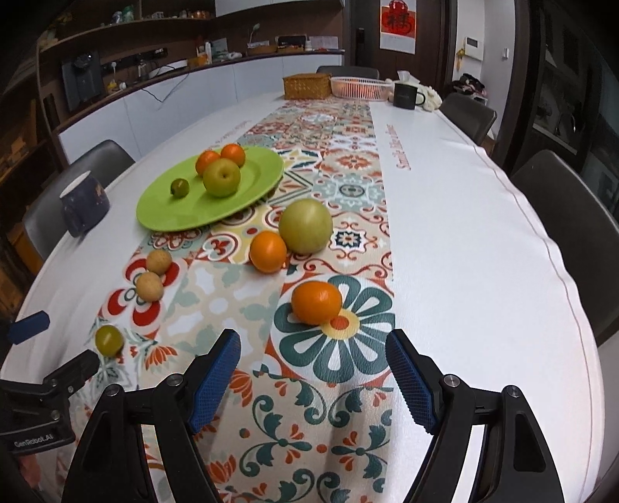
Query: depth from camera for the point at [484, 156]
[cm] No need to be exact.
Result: 42 cm
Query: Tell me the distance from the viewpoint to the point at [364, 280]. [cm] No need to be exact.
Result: 20 cm
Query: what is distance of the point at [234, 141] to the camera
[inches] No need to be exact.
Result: 18 in
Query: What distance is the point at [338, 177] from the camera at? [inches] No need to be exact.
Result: 12 in
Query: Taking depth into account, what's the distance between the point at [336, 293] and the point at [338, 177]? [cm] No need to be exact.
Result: 21 cm
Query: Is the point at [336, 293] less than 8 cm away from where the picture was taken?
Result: no
